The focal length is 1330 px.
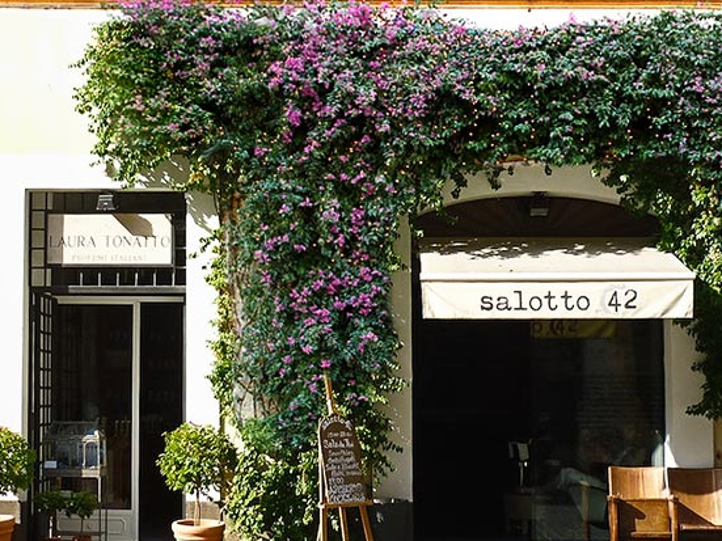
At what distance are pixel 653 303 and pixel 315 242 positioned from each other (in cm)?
275

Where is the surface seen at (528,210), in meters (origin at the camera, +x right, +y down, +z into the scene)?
(1.51, -0.54, 12.07)

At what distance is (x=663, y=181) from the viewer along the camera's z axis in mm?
11229

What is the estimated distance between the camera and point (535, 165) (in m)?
11.6

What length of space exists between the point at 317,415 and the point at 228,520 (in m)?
1.20

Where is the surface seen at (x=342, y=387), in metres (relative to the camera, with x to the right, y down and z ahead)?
(-0.15, 0.95, 10.82)

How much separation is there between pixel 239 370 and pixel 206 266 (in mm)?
995

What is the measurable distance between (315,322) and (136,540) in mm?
2813

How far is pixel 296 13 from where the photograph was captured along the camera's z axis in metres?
11.1

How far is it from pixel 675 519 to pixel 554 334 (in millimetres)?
2137

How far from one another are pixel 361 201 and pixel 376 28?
56.1 inches

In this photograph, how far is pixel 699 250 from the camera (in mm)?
11174

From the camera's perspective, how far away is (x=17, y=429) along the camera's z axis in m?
11.3

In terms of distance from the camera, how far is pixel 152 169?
1133 centimetres

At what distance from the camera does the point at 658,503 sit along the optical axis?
1109 centimetres

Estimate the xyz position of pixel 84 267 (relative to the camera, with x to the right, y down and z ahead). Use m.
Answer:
(-2.46, -0.02, 11.75)

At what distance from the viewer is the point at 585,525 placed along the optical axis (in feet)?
39.3

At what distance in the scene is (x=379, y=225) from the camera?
428 inches
